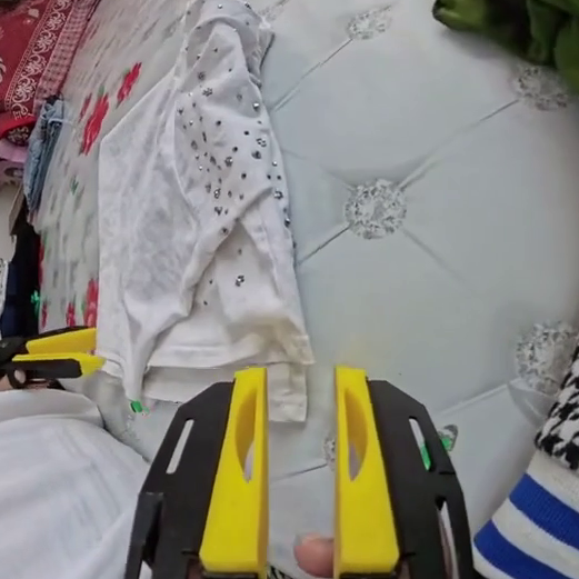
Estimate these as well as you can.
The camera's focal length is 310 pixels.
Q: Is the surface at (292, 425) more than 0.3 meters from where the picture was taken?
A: No
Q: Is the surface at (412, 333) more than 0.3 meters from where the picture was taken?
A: No
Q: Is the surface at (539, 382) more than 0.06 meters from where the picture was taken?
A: Yes
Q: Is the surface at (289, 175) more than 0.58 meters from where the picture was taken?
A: No
